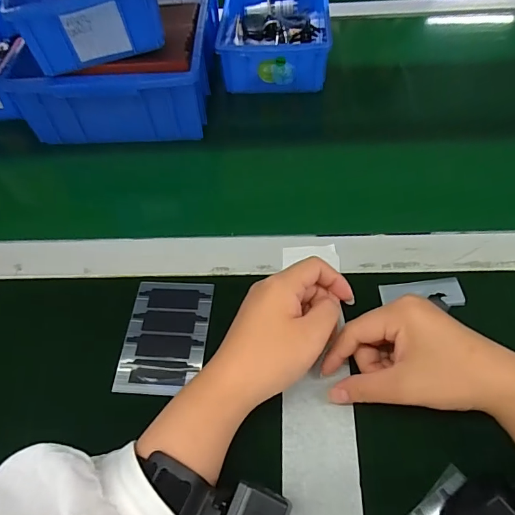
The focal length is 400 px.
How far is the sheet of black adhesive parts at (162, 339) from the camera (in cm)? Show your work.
Opposite edges: (172, 282), (155, 395)
Actual size ~ 9.4 cm
Size in pixels = sqrt((172 - 155)**2 + (395 - 282)**2) = 114 px
Distance = focal length * actual size / size in pixels = 400 * 9.4 / 114 = 33.0 cm
